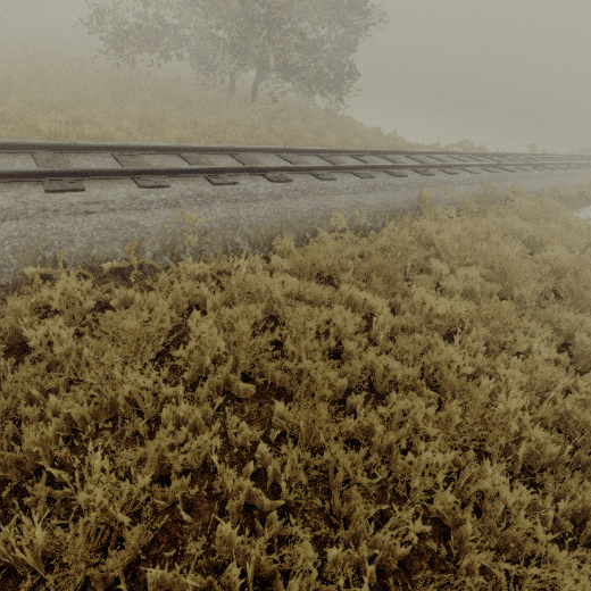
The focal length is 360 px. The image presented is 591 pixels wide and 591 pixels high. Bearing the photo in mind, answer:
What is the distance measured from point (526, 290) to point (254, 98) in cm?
1720

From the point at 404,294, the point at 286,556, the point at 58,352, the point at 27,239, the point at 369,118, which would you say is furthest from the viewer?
the point at 369,118

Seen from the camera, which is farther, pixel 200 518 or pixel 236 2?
pixel 236 2

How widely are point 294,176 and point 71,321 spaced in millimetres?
5928

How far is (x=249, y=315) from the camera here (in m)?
4.50

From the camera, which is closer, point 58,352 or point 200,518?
point 200,518

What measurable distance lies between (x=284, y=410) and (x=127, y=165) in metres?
6.09

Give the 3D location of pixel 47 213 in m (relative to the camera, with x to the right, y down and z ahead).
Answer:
(-3.67, -1.24, 5.49)

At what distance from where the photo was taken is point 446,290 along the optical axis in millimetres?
6207

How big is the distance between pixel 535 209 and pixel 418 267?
5700 millimetres

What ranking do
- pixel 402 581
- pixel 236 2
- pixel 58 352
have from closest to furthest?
pixel 402 581
pixel 58 352
pixel 236 2

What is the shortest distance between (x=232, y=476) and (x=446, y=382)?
2.77m

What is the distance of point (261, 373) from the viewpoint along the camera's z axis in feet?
14.2

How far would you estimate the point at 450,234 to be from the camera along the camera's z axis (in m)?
7.62

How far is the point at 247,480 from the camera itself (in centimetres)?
288

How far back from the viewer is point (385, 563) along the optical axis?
2.80 m

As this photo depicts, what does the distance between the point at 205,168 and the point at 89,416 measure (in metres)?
5.54

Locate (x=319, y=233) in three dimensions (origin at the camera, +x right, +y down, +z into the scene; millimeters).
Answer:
(502, -1252, 7208)

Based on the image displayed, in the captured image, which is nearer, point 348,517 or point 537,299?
point 348,517

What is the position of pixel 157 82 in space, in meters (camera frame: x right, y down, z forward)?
(-7.07, -11.00, 18.57)

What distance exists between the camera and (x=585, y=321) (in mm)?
5633

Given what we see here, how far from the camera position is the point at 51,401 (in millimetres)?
3288

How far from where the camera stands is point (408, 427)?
368 centimetres
